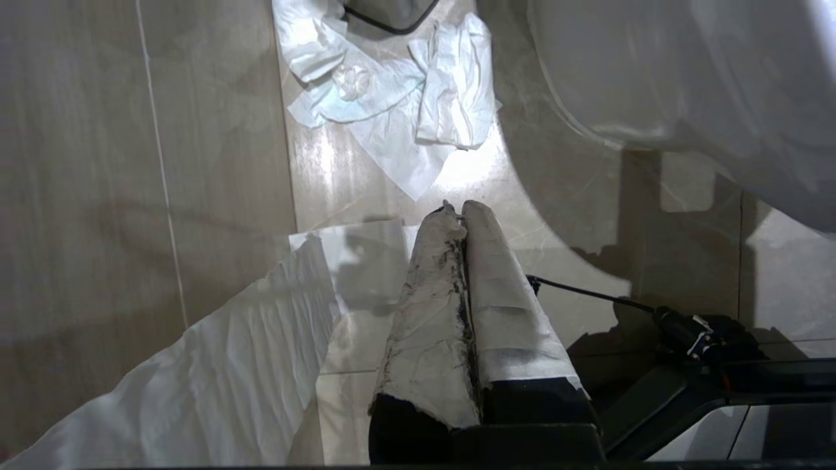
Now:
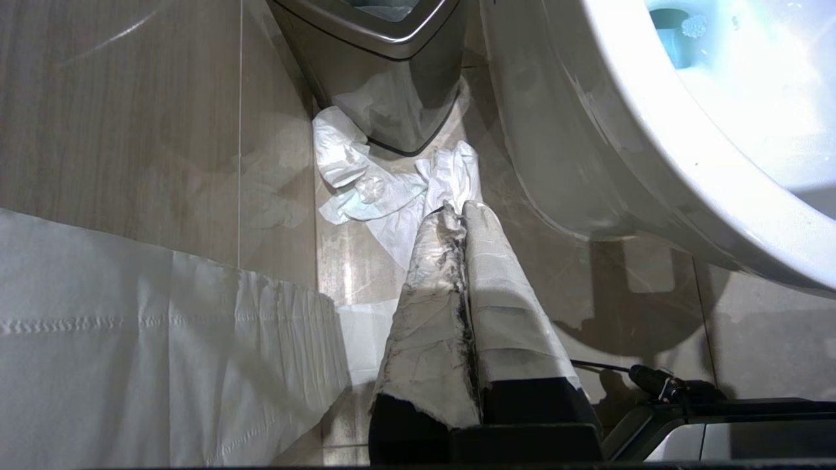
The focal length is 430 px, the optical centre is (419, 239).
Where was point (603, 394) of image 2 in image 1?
[615, 322]
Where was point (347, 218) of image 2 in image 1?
[324, 119]
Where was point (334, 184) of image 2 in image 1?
[304, 77]
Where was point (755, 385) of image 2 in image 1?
[781, 312]
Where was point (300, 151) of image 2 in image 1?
[256, 26]
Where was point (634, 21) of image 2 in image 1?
out of view
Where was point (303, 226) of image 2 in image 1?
[270, 131]
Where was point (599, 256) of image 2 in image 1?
[631, 168]
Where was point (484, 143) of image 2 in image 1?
[500, 15]
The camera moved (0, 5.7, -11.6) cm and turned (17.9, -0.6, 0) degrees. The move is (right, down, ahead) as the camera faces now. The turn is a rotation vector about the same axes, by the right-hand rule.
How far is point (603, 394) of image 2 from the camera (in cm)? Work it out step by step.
In image 1: (615, 322)
Lens distortion: small
Without the rotation = (615, 322) rotated by (-17.9, 0.6, 0) degrees = (645, 477)
Disparity in y = 477 - 394 = 83 px
Pixels from centre = 477 - 239 = 238 px
Depth = (focal length * move down - pixels from centre * move ahead) / disparity = (430 * 5.7 - 238 * (-11.6)) / 83 = (2451 - (-2760.8)) / 83 = 5211.8 / 83 = 62.8 cm
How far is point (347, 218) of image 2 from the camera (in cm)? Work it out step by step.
In image 1: (324, 119)
Lens distortion: small
Without the rotation = (324, 119) rotated by (-17.9, 0.6, 0) degrees = (332, 256)
Disparity in y = 256 - 218 = 38 px
Pixels from centre = 256 - 239 = 17 px
Depth = (focal length * move down - pixels from centre * move ahead) / disparity = (430 * 5.7 - 17 * (-11.6)) / 38 = (2451 - (-197.2)) / 38 = 2648.2 / 38 = 69.7 cm
